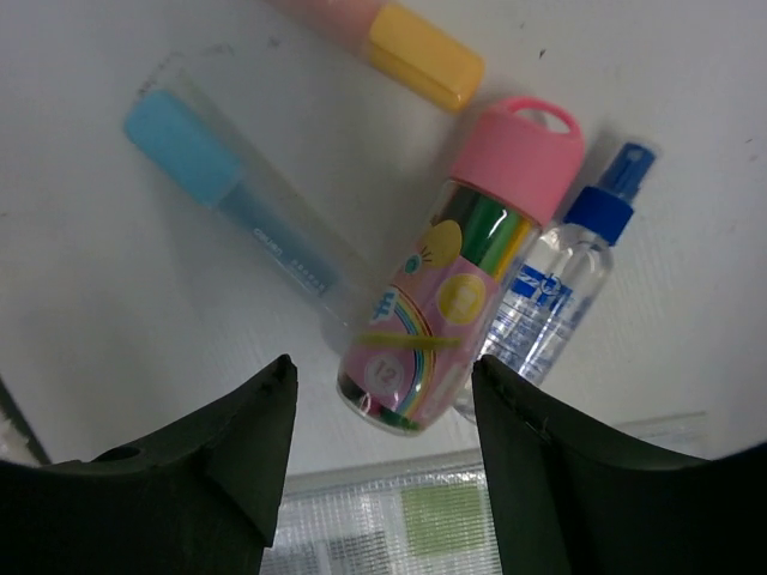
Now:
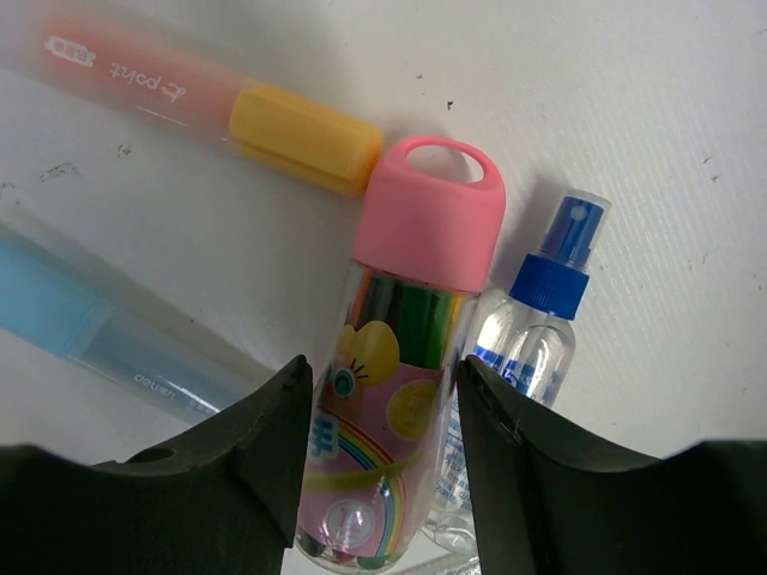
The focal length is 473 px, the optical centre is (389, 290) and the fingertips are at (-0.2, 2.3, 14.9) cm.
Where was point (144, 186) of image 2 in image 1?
[284, 73]
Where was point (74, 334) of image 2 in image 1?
[214, 185]
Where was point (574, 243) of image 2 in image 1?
[627, 180]
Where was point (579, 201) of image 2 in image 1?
[637, 147]
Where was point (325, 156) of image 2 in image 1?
[438, 70]
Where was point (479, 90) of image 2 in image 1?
[568, 46]
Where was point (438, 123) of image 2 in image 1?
[529, 67]
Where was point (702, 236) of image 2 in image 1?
[734, 207]
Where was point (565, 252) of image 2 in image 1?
[618, 186]
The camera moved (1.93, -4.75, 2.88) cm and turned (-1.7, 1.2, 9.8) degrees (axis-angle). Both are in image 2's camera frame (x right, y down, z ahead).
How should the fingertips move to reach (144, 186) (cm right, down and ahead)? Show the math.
Same point in image 1: (284, 73)
Lens distortion: small
Without the rotation = (284, 73) rotated by (1.7, -1.2, -9.8) degrees = (235, 77)
Parallax in y = 77 - 186 = -109 px
Pixels from centre = 77 - 290 = -213 px
Depth = (focal length * move down - pixels from centre * move ahead) / parallax = (473 * (-4.75) - (-213) * 2.88) / (-109) = (-2246.75 - (-613.44)) / (-109) = -1633.31 / (-109) = 15.0 cm
Right of the camera ~ -7.9 cm
Down from the camera ~ -3.4 cm
Offset = (right, down, depth) - fingertips = (-7.9, -3.4, 15.0) - (-0.2, 2.3, 14.9) = (-7.7, -5.7, 0.1) cm
Would closing now pinch that exact spot? no
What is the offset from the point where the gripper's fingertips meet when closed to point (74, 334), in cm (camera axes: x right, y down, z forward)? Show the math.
Same point in image 1: (214, 185)
Lens distortion: small
Without the rotation = (214, 185) rotated by (1.7, -1.2, -9.8) degrees = (185, 202)
Parallax in y = 202 - 334 = -132 px
Pixels from centre = 202 - 290 = -88 px
Depth = (focal length * move down - pixels from centre * move ahead) / parallax = (473 * (-4.75) - (-88) * 2.88) / (-132) = (-2246.75 - (-253.44)) / (-132) = -1993.31 / (-132) = 15.1 cm
Right of the camera = (x - centre x) * depth / focal length = (74 - 389) * 15.1 / 473 = -10.1 cm
Down from the camera = (y - centre y) * depth / focal length = (334 - 290) * 15.1 / 473 = 1.4 cm
Offset = (right, down, depth) - fingertips = (-10.1, 1.4, 15.1) - (-0.2, 2.3, 14.9) = (-9.9, -0.9, 0.2) cm
Would closing now pinch that exact spot? no
